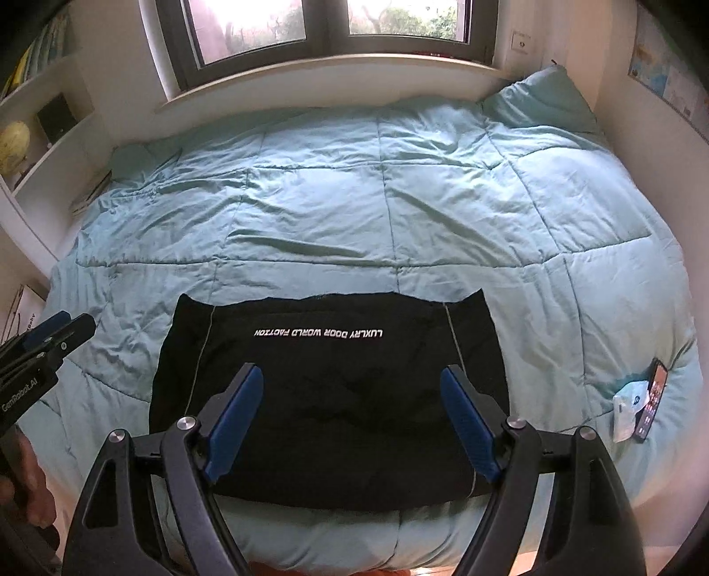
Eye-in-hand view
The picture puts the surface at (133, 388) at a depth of 0.387 metres.
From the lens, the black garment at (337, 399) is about 0.323 metres away.
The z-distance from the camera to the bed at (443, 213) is 0.555 metres.
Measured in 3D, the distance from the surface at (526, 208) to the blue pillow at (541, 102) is 0.412 metres.
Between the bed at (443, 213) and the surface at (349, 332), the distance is 0.364 metres.
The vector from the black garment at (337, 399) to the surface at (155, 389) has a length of 0.285 metres.
